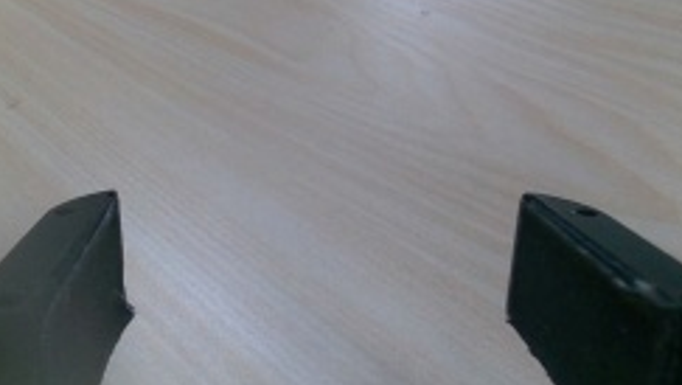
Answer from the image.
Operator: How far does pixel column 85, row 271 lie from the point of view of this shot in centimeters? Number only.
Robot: 7.8
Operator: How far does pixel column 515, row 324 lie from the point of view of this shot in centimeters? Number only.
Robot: 10.1
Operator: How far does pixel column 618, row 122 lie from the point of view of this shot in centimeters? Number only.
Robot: 19.7
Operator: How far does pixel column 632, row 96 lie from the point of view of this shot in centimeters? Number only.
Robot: 20.4
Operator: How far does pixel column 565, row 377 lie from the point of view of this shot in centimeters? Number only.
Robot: 8.8
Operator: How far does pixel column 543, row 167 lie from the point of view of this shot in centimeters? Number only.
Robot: 18.8
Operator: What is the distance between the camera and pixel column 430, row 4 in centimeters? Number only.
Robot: 24.2
